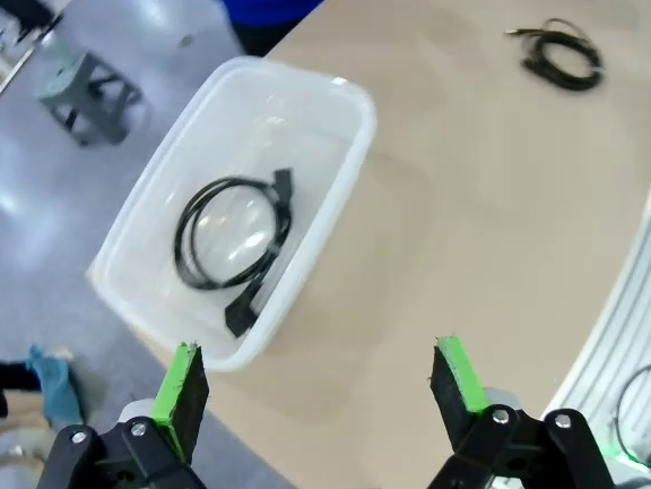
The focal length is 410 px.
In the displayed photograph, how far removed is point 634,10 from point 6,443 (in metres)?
2.790

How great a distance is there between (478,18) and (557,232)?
1.226 feet

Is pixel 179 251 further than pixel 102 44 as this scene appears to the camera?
No

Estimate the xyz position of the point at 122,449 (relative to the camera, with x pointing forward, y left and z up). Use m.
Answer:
(0.086, 0.051, -0.052)

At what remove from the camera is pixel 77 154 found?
1.797 metres

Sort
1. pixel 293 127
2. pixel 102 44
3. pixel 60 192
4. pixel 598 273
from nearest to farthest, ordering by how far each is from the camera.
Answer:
1. pixel 598 273
2. pixel 293 127
3. pixel 60 192
4. pixel 102 44

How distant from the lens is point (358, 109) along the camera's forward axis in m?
0.429

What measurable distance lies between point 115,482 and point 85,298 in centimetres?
178.1

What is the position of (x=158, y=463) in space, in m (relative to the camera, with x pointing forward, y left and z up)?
(0.080, 0.038, -0.051)

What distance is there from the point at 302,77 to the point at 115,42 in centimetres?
222.9

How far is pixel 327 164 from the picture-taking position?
0.516 m

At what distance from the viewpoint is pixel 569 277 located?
0.437m

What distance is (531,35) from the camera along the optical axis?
54.5cm

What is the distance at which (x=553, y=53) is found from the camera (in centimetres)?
52.9

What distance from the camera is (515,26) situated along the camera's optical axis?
0.554 m

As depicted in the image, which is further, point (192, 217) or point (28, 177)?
point (28, 177)

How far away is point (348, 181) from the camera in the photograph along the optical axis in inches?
15.91

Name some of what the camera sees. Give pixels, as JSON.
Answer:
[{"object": "clear plastic bin", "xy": [332, 207]}]
